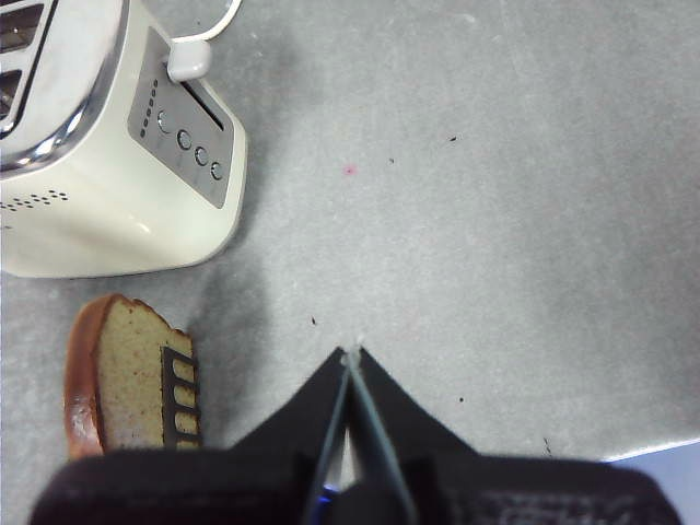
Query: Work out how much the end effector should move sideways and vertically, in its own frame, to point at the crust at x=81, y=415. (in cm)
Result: 14.1 cm to the left, 9.3 cm down.
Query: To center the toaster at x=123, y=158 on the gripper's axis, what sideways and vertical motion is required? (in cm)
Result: 13.8 cm to the left, 2.3 cm up.
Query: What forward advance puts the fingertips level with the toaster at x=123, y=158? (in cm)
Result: 17.8 cm.
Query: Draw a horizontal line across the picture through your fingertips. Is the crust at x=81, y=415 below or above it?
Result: Below.
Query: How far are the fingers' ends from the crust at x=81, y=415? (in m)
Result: 0.192 m.
